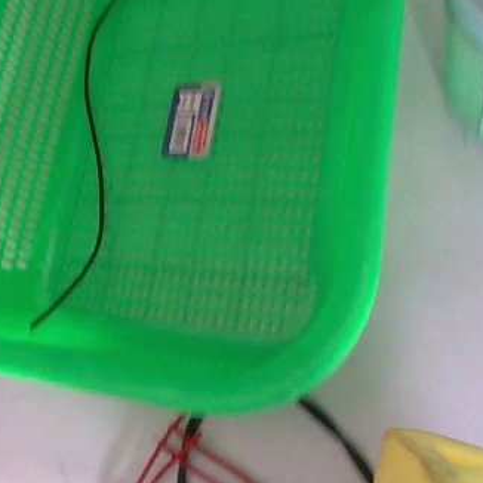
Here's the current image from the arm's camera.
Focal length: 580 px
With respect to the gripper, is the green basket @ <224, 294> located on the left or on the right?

right

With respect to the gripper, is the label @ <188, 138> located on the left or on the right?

right

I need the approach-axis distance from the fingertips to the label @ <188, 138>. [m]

0.314 m

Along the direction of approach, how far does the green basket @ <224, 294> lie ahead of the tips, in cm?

23.1 cm

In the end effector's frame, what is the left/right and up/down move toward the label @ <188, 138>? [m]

right 0.012 m / down 0.037 m

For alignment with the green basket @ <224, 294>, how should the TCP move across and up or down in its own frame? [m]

right 0.032 m / down 0.109 m

